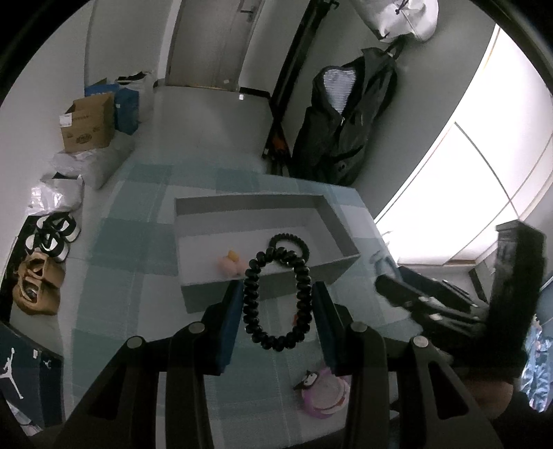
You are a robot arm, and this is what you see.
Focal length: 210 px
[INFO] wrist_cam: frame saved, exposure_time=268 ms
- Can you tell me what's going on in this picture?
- A black gripper holds a loop of dark beads over a greyish surface, near an open box with a few small things in it, with shoes, bags and a backpack around the room.
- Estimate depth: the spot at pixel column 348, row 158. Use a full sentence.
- Along the camera's viewing axis, the spot at pixel column 348, row 158 is 0.512m out.
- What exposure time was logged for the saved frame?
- The logged exposure time was 268 ms.
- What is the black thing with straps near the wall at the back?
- A backpack
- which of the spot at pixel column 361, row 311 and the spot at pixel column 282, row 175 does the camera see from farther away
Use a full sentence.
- From the camera's viewpoint, the farther of the spot at pixel column 361, row 311 and the spot at pixel column 282, row 175 is the spot at pixel column 282, row 175.
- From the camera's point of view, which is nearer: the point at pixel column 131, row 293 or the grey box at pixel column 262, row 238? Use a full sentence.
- Between the point at pixel column 131, row 293 and the grey box at pixel column 262, row 238, the one closer to the camera is the point at pixel column 131, row 293.
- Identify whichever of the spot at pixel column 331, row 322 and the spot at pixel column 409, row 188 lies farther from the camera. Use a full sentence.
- Comparing how far the spot at pixel column 331, row 322 and the spot at pixel column 409, row 188 are from the camera, the farther is the spot at pixel column 409, row 188.
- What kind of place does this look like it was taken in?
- A narrow hallway or room indoors
